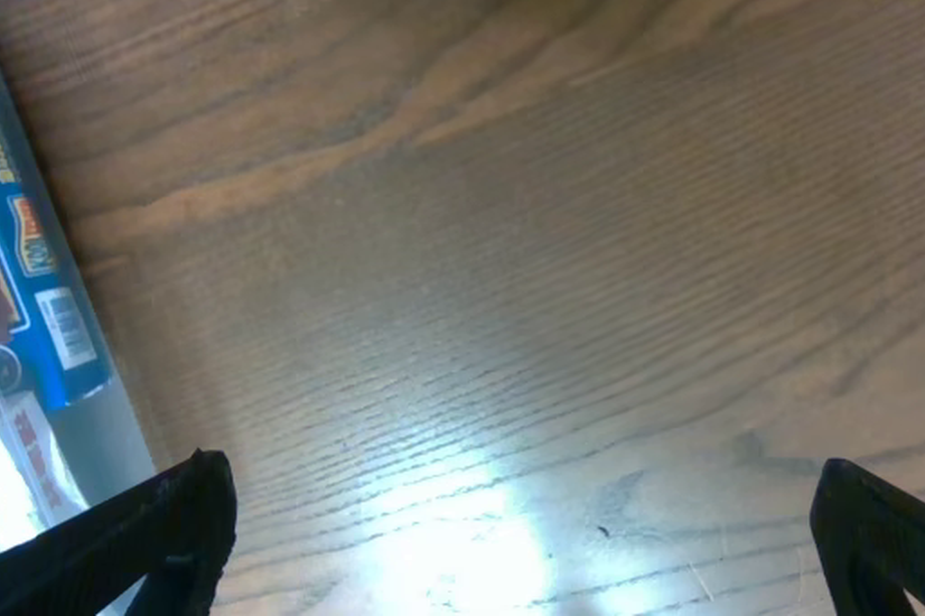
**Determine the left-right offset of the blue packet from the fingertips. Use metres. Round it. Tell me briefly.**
0.20 m to the left, more or less.

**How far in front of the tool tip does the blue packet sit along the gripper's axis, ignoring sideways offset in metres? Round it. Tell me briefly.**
About 0.13 m.

